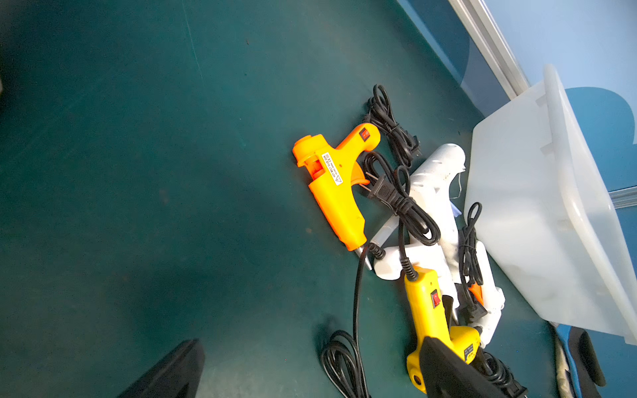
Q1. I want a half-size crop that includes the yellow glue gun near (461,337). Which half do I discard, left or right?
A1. left

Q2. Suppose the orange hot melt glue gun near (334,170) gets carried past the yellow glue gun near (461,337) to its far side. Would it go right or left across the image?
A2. right

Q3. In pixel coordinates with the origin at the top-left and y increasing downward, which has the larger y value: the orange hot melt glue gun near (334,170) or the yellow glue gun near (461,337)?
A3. the yellow glue gun

